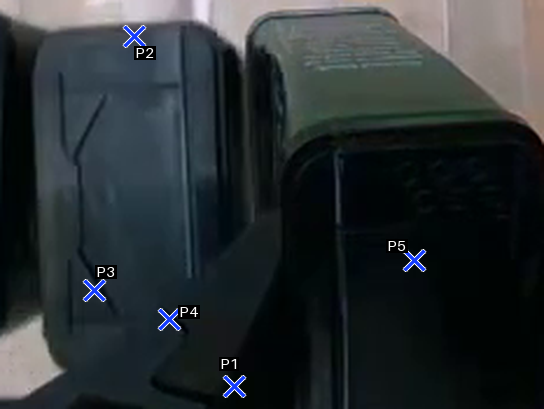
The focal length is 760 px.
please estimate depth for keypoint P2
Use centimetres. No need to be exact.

12

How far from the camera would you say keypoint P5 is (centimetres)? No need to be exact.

8

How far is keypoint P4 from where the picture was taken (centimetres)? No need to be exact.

8

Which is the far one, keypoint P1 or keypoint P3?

keypoint P3

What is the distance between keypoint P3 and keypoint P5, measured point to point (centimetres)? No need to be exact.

6

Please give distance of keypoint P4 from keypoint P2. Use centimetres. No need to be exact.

6

